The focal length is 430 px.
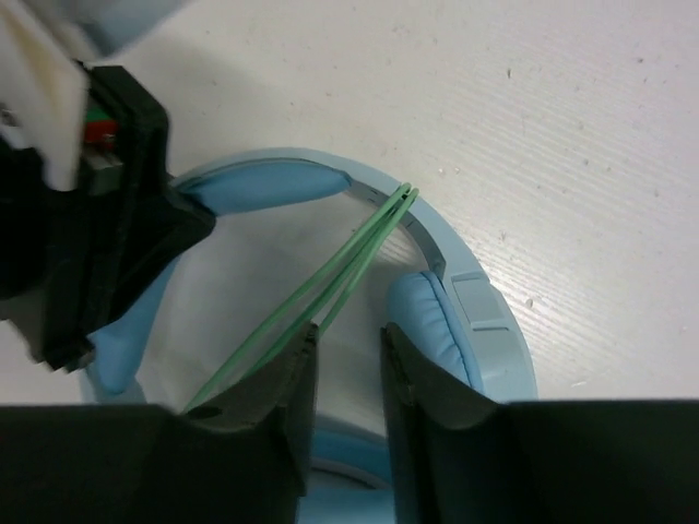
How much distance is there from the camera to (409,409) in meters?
0.078

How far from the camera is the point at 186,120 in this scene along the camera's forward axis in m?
0.241

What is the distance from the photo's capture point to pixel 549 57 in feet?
0.775

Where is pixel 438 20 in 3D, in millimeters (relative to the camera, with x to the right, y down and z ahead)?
(48, -136, 237)

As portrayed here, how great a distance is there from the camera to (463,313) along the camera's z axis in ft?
0.566

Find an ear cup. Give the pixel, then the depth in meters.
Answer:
(437, 329), 0.169 meters

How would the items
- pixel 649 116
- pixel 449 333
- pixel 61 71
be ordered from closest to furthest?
pixel 61 71 < pixel 449 333 < pixel 649 116

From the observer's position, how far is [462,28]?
0.776 ft

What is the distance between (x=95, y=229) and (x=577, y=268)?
23.4 centimetres

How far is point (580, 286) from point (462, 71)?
138mm

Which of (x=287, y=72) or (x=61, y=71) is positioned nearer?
(x=61, y=71)

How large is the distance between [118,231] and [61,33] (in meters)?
0.052

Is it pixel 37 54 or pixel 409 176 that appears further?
pixel 409 176

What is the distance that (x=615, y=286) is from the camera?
242mm

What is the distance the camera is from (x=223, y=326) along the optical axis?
9.69 inches

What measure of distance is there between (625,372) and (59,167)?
11.02 inches

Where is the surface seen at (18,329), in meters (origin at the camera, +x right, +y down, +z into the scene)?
(-0.103, 0.020, 0.132)

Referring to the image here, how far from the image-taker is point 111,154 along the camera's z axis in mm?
106
